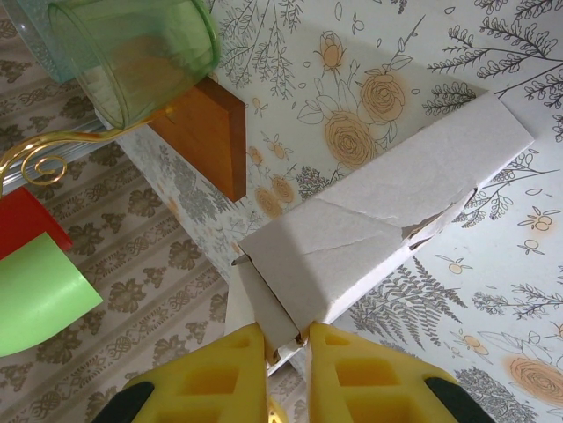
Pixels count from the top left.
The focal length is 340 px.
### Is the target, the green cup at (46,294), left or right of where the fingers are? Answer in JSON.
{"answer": "left"}

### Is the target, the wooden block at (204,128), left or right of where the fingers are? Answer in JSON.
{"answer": "left"}

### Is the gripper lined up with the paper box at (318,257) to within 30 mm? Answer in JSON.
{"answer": true}

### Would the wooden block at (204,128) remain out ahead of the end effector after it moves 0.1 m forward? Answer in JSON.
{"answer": true}

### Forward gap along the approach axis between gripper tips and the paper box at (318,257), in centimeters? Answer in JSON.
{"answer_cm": 1.7}

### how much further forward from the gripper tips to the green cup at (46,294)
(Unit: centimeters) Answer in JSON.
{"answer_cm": 15.3}

